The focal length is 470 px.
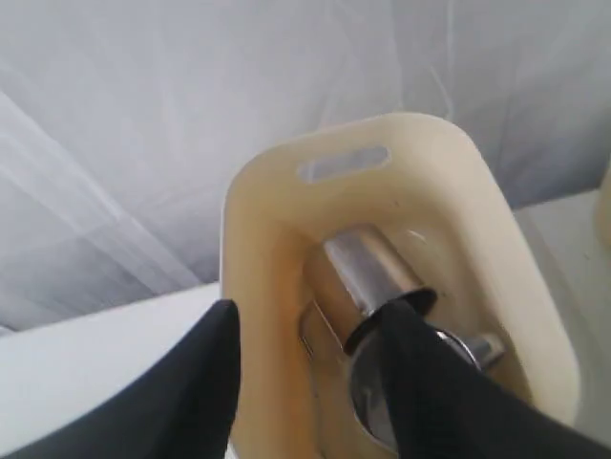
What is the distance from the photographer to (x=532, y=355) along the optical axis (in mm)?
242

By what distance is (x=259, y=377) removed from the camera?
285mm

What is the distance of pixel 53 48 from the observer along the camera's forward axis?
330mm

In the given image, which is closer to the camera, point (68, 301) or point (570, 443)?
point (570, 443)

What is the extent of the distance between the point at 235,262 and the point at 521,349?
0.182m

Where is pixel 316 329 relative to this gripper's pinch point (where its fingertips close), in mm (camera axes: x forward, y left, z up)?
(305, -10, -77)

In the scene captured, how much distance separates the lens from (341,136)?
0.360 metres

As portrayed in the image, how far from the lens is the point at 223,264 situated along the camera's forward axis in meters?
0.307

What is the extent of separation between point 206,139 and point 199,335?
334mm

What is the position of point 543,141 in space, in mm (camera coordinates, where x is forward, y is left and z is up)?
(469, -237, 66)

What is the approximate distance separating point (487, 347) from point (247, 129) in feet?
0.848

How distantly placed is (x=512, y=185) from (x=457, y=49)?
8.01 inches

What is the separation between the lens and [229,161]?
0.436 meters

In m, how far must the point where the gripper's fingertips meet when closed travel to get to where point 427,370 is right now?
0.041

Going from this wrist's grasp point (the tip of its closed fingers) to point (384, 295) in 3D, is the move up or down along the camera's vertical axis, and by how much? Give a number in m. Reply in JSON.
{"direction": "down", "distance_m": 0.038}

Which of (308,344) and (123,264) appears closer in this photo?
(308,344)

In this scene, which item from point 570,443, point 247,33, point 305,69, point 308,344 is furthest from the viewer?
point 308,344

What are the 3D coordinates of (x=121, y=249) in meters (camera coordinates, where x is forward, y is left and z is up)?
(0.519, 0.200, -0.045)

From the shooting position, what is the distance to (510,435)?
0.064 metres

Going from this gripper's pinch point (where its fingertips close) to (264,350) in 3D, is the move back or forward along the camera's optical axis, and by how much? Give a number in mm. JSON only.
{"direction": "forward", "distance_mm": 194}

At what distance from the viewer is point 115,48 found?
0.335 m

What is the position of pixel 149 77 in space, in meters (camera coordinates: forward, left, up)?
(0.357, 0.117, 0.098)

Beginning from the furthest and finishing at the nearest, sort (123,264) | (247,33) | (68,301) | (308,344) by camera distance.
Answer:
(68,301)
(123,264)
(308,344)
(247,33)

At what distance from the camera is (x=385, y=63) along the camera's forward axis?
0.374 metres

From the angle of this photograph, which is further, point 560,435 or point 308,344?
point 308,344

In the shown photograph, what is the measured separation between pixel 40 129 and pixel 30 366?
0.243m

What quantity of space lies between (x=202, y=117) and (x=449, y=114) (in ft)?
0.713
